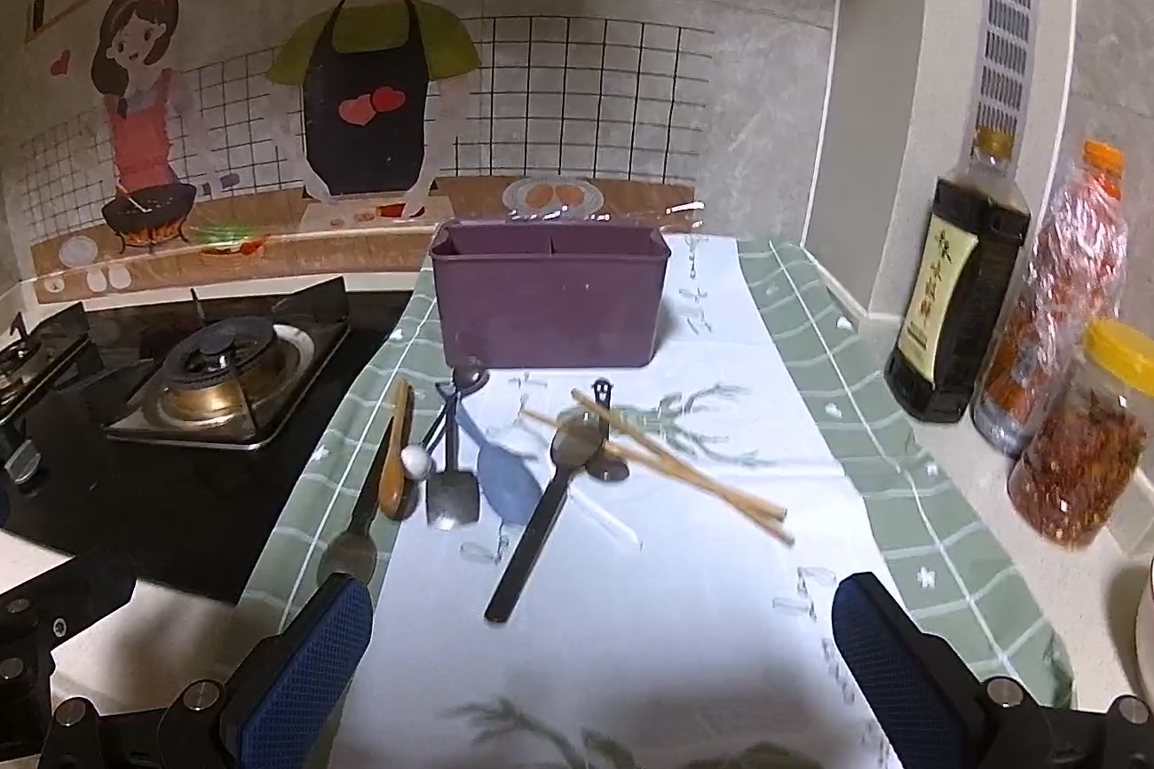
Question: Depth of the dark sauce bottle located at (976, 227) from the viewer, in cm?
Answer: around 33.6 centimeters

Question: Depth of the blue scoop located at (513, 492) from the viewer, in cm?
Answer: around 33.2 centimeters

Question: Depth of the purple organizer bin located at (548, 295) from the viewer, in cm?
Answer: around 42.2 centimeters

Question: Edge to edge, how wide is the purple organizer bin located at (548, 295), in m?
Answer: around 0.180 meters

